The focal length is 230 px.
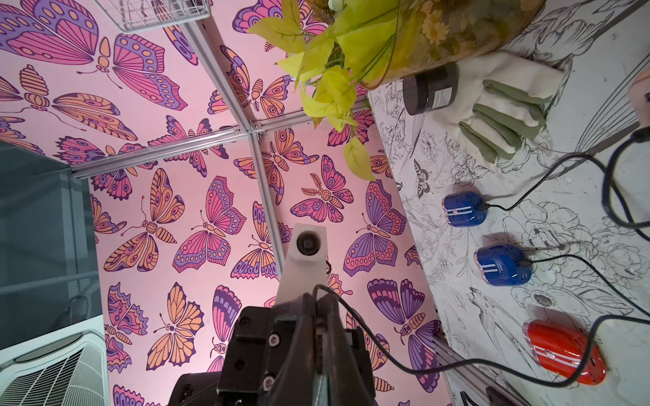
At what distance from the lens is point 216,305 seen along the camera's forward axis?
2.278 feet

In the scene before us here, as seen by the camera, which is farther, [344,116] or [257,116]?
[257,116]

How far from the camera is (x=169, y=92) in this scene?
55.1cm

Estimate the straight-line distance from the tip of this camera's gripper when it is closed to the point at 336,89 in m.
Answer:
0.18

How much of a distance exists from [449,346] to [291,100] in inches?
31.11

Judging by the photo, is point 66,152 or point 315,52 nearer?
point 315,52

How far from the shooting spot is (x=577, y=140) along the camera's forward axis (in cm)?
22.9

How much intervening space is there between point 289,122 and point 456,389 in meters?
0.87

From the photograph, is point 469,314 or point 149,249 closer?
point 469,314

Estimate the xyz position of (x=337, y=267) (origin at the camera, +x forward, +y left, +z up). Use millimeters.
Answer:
(716, -56, -200)

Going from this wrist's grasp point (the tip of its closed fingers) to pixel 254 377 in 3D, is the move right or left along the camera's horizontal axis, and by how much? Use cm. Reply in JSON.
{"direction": "left", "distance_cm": 4.5}

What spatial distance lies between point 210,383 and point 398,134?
57.3 cm

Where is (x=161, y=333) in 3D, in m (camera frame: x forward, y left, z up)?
(0.680, 0.468, -0.374)

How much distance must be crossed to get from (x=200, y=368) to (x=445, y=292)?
70.9 cm

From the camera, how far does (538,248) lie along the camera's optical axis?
0.969ft

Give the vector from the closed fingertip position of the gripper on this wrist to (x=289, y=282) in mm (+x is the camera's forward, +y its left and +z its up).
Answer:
(103, 26, -17)

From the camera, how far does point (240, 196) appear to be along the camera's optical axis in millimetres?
744

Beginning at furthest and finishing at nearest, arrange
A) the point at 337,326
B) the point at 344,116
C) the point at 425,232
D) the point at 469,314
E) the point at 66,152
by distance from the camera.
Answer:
the point at 66,152
the point at 425,232
the point at 469,314
the point at 344,116
the point at 337,326

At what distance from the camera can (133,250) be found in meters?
0.71

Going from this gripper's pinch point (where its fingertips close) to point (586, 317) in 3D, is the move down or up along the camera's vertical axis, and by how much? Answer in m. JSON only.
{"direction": "down", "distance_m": 0.076}

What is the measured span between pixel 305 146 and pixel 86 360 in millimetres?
2340

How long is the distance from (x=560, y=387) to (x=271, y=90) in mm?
773

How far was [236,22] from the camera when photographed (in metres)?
0.44

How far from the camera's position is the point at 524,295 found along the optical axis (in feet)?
1.10

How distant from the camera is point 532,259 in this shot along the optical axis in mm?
308

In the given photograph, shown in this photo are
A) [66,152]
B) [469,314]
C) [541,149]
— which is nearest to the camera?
[541,149]

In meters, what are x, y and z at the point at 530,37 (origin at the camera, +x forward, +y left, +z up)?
(0.246, -0.229, 0.162)
